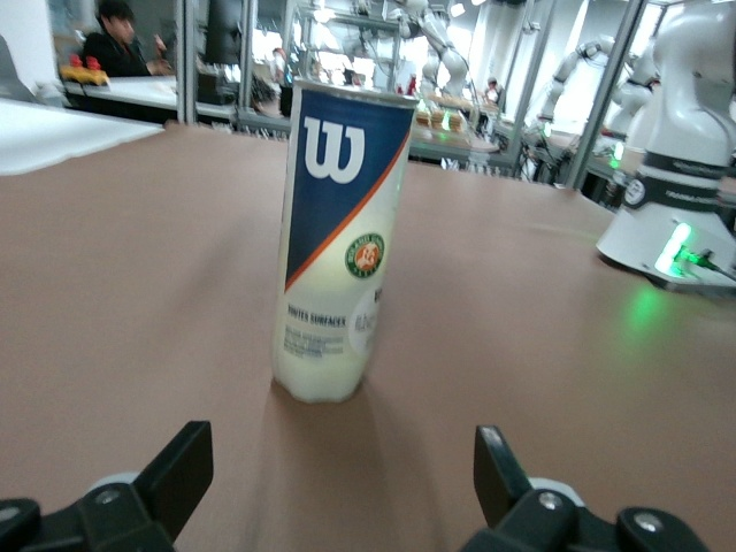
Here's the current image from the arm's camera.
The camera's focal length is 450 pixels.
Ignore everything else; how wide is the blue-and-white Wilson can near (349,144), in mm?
I'd estimate 67 mm.
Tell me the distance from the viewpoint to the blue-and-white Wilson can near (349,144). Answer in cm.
Approximately 23.5 cm.
